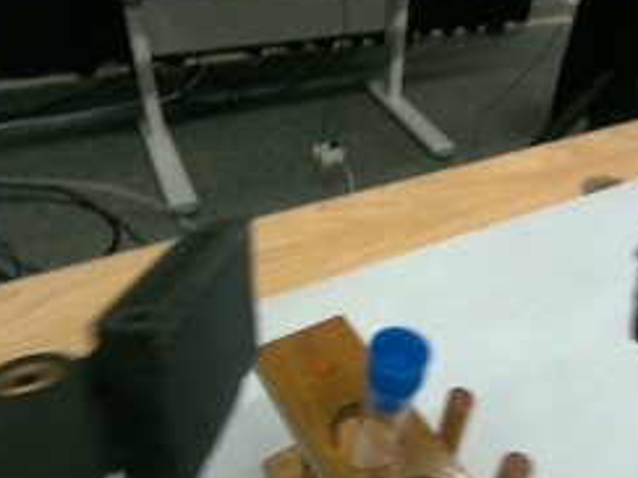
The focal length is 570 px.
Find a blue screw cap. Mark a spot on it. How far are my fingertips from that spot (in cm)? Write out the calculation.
Where the fingertips would meet: at (446, 268), depth: about 11.2 cm
Blue screw cap: at (401, 348), depth: about 14.8 cm
Ahead = object depth - fingertip depth = 14.8 - 11.2 = 3.6 cm
Right of the fingertips: about -0.8 cm
Down from the fingertips: about 2.3 cm
Straight-line distance = sqrt(ahead^2 + right^2 + down^2) = sqrt(3.6^2 + (-0.8)^2 + 2.3^2) = 4.3 cm
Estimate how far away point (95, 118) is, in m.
1.688
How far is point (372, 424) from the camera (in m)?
0.154
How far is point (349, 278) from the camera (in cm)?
34.1
